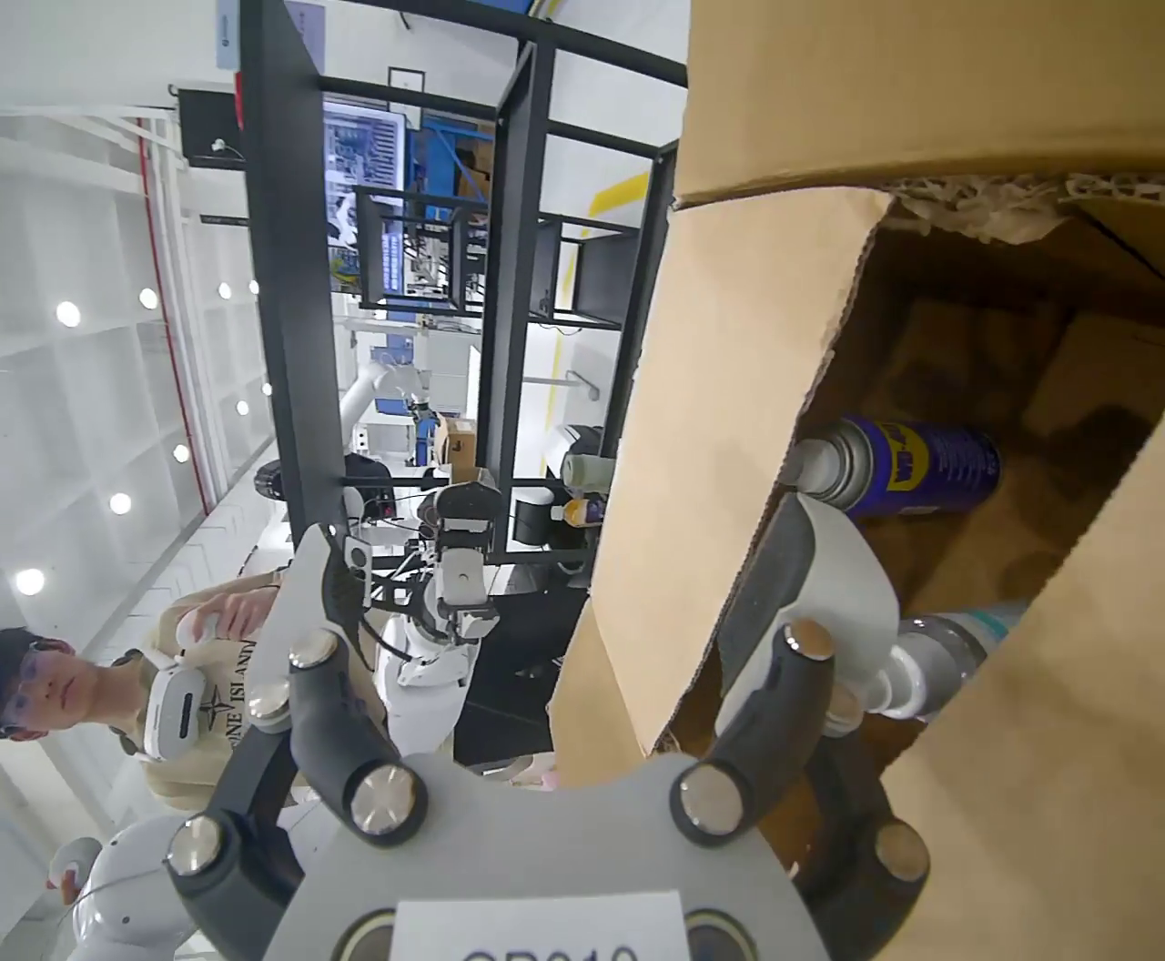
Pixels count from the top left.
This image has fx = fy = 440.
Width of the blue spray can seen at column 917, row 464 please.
~42 mm
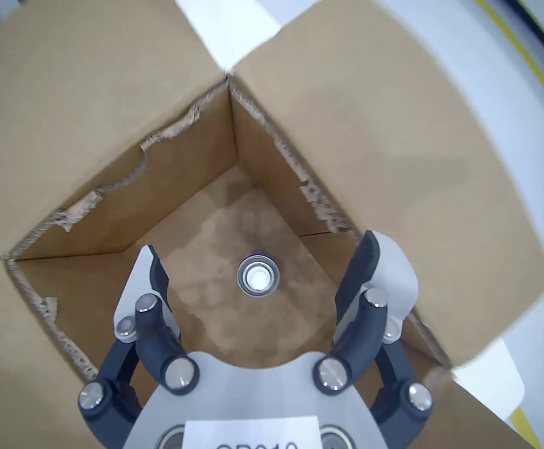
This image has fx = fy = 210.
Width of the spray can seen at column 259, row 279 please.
~42 mm
